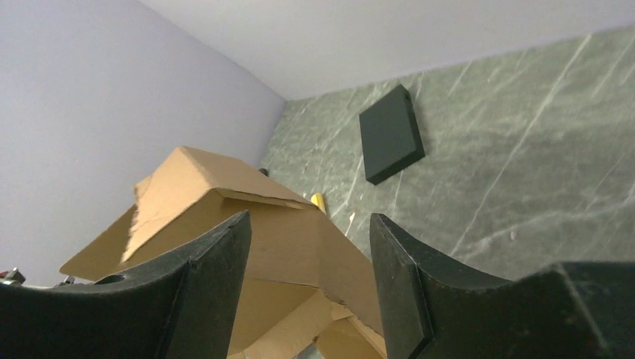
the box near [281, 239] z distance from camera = 177 millimetres
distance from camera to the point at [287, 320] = 493 millimetres
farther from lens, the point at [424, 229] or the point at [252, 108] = the point at [252, 108]
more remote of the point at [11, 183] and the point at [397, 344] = the point at [11, 183]
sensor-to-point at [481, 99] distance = 455 millimetres
